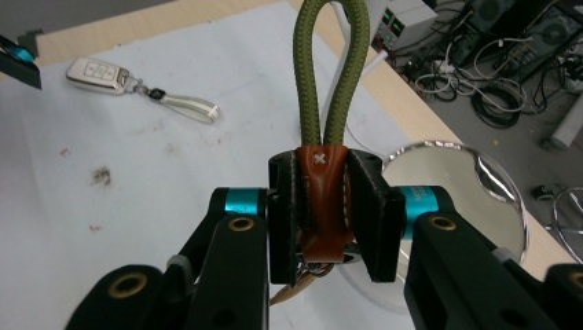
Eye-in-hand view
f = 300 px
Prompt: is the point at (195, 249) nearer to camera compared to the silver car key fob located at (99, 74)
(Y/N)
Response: Y

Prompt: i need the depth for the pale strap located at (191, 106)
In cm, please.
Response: 34.0 centimetres or so.

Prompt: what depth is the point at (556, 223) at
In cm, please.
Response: Close to 101.6 centimetres.

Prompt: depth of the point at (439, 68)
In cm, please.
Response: That's 134.6 centimetres.

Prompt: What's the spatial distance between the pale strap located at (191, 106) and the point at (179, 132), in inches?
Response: Close to 1.3 inches.

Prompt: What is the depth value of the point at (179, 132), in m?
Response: The point at (179, 132) sits about 0.345 metres away.

